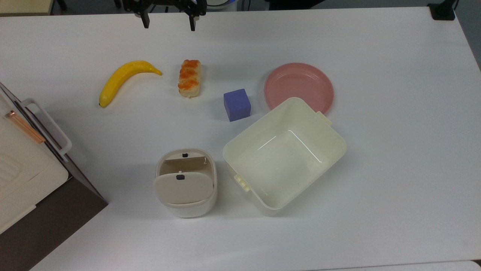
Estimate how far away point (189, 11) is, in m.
0.618
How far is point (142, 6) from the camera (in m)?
0.608
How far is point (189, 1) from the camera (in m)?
0.623
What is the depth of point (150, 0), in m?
0.593
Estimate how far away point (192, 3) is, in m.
0.626
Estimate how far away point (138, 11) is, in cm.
62.6
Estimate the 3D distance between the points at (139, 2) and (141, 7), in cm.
2.1
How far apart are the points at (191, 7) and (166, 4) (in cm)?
4.7
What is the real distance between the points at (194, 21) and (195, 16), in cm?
1.9
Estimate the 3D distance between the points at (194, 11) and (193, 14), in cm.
0.5
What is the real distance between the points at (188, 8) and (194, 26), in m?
0.050
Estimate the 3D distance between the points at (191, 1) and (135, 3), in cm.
10.6
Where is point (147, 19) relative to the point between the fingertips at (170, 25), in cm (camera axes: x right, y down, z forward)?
-4.3, -0.7, -1.2
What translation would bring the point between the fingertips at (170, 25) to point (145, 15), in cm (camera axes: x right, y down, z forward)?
-4.3, -1.1, -2.1
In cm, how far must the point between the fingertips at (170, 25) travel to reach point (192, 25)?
5.0
